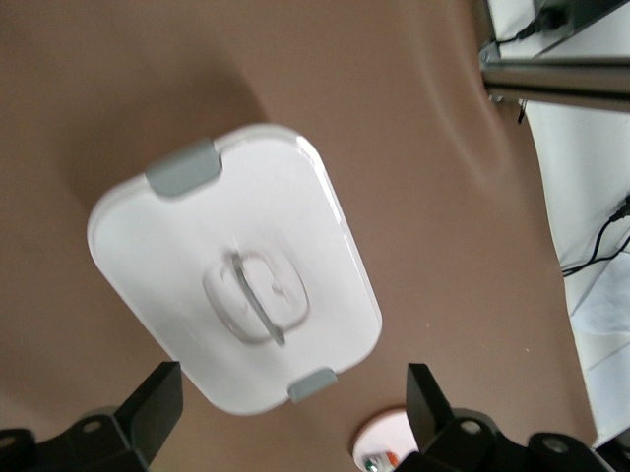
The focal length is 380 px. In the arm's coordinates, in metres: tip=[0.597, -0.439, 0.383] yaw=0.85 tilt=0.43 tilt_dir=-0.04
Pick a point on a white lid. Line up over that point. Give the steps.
White lid: at (246, 211)
Spot straight below the gripper: (238, 211)
Error right in the image ≈ 0.008 m
Error up in the image ≈ -0.001 m
Image right, in the arm's axes = (cos(yaw), sin(yaw)) = (cos(0.85), sin(0.85)) = (0.660, 0.751)
Image up, in the arm's axes = (-sin(yaw), cos(yaw)) = (-0.751, 0.660)
Move = error right · image right + error up · image up = 0.008 · (0.660, 0.751) + (-0.001) · (-0.751, 0.660) = (0.006, 0.005) m
New position = tip + move = (0.597, -0.439) + (0.006, 0.005) = (0.603, -0.434) m
Distance to move = √(0.006² + 0.005²) = 0.008 m
Lined up already (within 0.02 m)? 0.008 < 0.02, so yes
